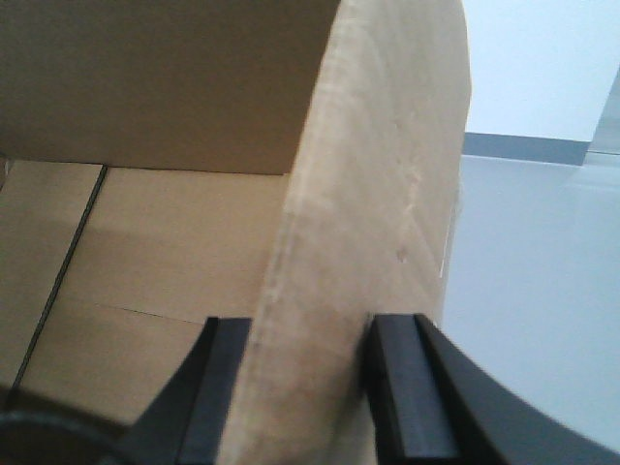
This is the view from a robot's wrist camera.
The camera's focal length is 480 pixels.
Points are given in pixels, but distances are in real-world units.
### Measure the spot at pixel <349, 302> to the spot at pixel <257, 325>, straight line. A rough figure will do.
1 inch

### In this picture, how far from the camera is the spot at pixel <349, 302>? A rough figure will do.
4 inches

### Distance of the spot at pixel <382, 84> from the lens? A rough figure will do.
5 inches

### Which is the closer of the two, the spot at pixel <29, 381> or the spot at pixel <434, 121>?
the spot at pixel <434, 121>

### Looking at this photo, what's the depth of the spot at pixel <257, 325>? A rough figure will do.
3 inches

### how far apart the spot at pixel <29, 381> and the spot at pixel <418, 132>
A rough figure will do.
15 inches

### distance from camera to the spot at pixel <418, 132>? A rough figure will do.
6 inches

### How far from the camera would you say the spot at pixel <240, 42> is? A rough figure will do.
9 inches

